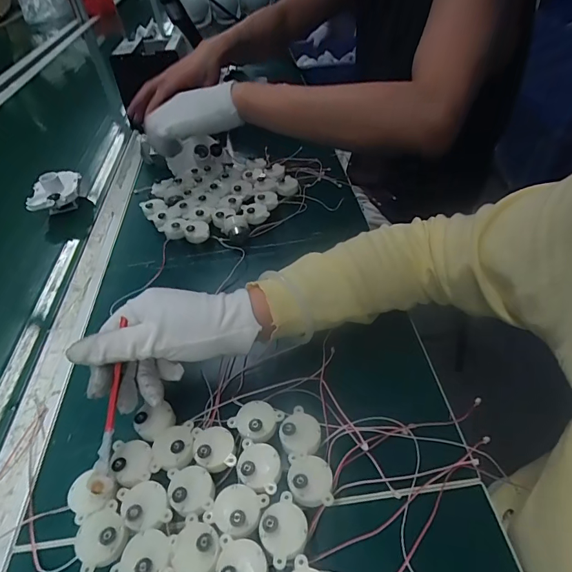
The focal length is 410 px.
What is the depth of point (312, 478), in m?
0.288
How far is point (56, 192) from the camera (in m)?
0.616
